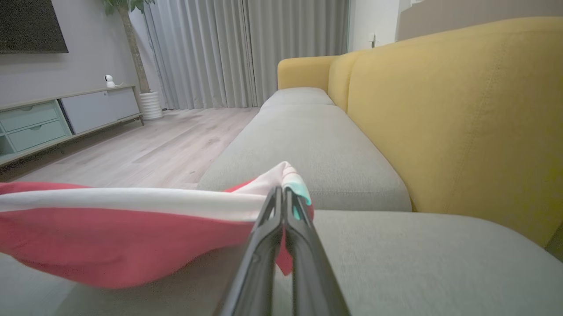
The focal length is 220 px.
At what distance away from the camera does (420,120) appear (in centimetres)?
53.3

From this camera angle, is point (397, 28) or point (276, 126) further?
point (397, 28)

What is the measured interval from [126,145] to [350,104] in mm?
2017

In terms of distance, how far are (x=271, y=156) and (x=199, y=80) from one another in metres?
3.52

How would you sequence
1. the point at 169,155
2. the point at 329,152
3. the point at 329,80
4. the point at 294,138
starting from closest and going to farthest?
the point at 329,152 → the point at 294,138 → the point at 169,155 → the point at 329,80

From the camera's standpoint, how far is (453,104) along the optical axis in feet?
1.38

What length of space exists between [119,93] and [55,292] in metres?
2.83

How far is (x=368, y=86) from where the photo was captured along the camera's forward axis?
96.5 cm

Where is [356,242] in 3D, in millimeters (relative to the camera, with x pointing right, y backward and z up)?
(105, -302, -94)

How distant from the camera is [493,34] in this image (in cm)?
36.6

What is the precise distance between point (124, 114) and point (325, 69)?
236.1 cm

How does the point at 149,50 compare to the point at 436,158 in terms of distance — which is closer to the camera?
the point at 436,158

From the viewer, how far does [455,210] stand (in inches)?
18.11

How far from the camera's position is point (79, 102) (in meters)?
1.91

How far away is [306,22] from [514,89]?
133.90 inches

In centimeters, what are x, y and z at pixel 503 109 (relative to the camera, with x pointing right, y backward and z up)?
(38.3, -35.5, 11.4)

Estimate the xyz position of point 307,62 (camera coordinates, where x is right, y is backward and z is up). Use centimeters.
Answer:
(29.8, -247.5, 130.0)

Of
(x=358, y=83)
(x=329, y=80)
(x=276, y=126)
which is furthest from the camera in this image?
(x=329, y=80)

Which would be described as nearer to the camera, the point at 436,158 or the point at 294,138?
the point at 436,158

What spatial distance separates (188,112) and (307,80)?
204.2 centimetres

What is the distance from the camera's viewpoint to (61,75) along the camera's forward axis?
2040 millimetres

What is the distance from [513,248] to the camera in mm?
289

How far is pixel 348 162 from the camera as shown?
0.59 m
